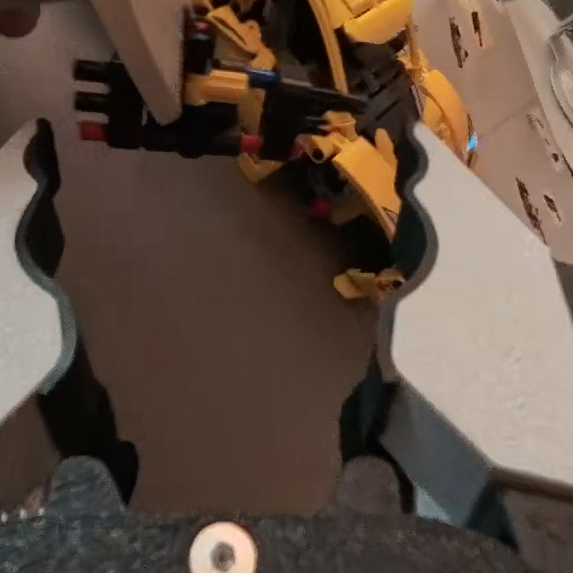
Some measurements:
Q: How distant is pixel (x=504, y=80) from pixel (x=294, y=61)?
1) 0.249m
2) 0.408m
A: 1)
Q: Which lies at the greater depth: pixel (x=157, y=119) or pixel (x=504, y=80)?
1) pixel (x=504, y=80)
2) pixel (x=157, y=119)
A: 1)
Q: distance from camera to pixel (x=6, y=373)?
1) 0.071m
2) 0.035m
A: 1)
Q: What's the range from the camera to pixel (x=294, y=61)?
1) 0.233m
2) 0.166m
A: 1)
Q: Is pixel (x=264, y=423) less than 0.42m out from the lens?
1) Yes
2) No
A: 1)
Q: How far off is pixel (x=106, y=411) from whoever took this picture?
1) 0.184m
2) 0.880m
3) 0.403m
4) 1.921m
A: 1)
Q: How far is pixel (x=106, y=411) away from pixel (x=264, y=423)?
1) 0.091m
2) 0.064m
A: 2)
